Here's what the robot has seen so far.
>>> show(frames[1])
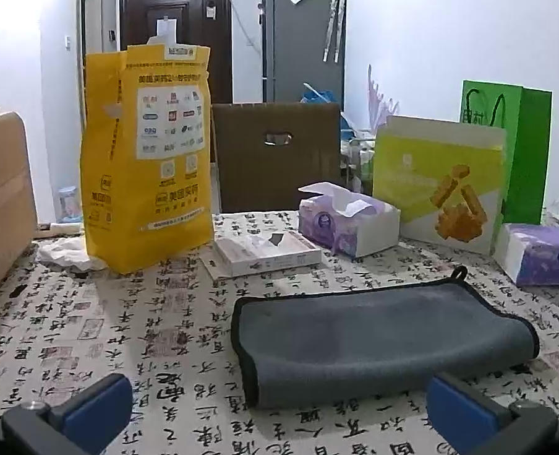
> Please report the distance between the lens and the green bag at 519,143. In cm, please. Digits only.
68.5
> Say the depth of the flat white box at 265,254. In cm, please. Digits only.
63.2
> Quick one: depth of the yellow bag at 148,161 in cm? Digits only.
58.4
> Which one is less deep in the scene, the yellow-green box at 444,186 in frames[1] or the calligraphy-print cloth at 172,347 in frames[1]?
calligraphy-print cloth
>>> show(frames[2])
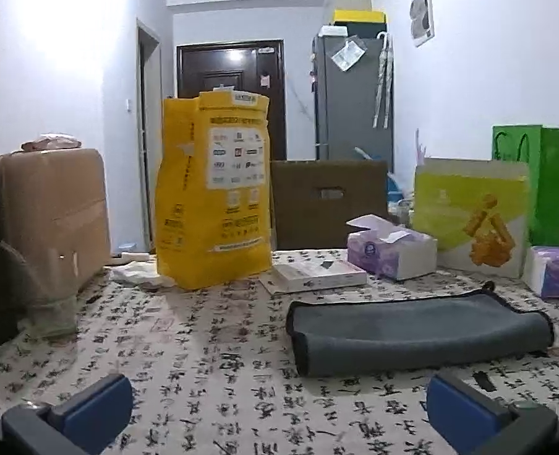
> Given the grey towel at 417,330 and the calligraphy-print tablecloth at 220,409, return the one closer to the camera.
calligraphy-print tablecloth
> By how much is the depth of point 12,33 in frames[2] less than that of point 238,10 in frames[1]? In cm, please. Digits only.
181.6
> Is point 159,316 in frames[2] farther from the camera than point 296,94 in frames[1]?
No
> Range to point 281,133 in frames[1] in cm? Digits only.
140.6
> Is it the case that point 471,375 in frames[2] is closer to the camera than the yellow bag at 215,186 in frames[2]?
Yes
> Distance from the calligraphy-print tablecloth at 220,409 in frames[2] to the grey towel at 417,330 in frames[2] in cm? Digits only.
23.9
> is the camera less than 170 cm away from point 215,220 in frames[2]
Yes
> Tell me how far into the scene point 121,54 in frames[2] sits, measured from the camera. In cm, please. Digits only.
317.6
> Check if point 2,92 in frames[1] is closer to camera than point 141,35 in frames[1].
Yes
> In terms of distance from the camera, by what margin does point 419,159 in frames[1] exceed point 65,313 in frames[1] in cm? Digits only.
18.5
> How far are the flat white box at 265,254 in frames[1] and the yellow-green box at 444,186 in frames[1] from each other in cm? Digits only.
30.1
